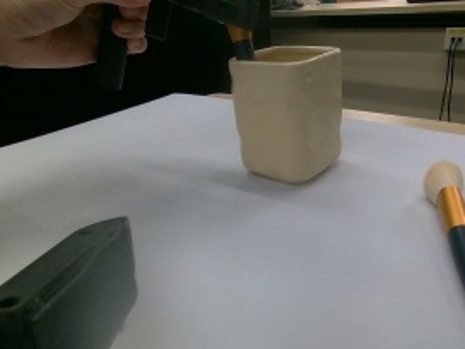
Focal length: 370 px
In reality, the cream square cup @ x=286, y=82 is 9.7 cm wide.
